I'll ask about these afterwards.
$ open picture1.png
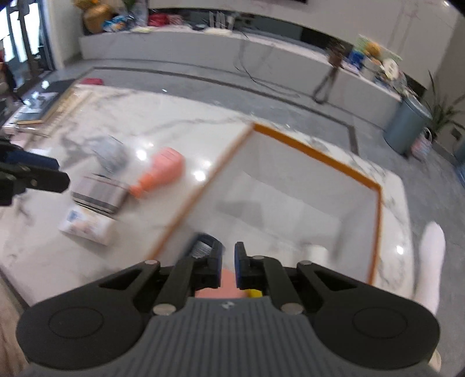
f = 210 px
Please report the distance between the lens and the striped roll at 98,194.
0.304 m

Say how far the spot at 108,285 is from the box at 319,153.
0.285 m

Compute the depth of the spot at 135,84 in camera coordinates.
1.325 m

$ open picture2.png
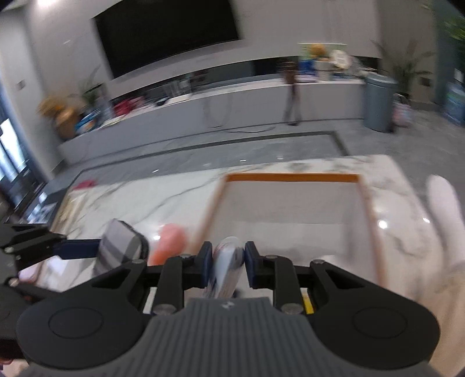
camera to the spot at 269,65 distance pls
1.512 m

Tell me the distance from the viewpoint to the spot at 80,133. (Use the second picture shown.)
1.868 m

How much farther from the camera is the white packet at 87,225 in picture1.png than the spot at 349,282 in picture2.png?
0.212 m

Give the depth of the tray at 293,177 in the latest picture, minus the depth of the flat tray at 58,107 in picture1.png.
-0.119 m

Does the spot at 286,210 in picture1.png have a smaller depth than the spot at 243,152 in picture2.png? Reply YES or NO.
YES

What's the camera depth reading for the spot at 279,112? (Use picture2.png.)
1.511 m

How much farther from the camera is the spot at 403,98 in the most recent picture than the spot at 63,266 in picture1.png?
0.879 m

